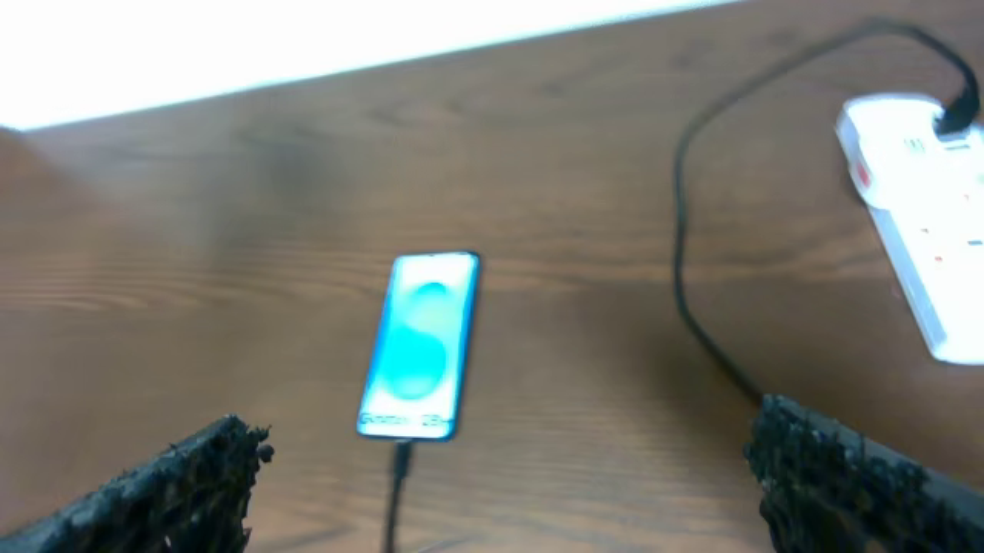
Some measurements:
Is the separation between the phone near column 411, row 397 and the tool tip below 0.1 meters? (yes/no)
no
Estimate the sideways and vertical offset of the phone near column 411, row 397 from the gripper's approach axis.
0.058 meters left; 0.166 meters down
